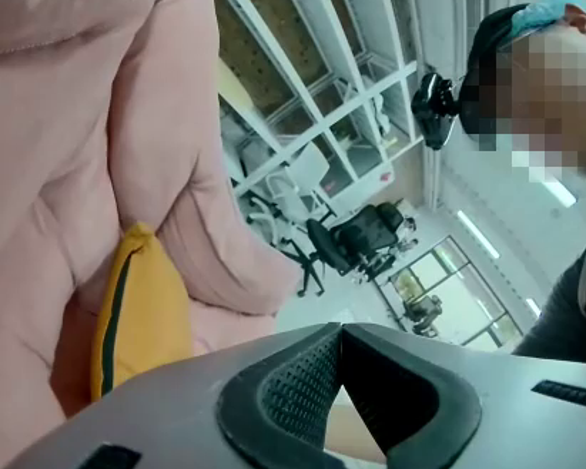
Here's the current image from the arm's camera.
- the spot at 327,107/the spot at 203,268 farther from lens: the spot at 327,107
- the spot at 243,157 or the spot at 418,263 farther away: the spot at 418,263
- more distant of the spot at 270,214 / the spot at 474,272: the spot at 474,272
